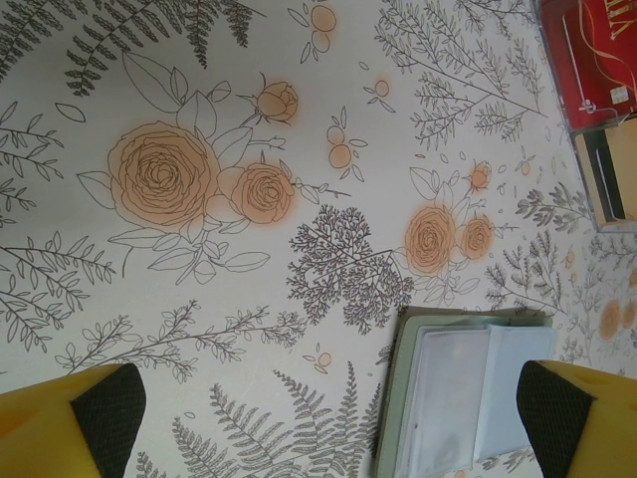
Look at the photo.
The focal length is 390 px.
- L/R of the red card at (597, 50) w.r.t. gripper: Right
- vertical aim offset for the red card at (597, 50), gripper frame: Up 7 cm
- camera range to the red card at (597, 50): 24 cm
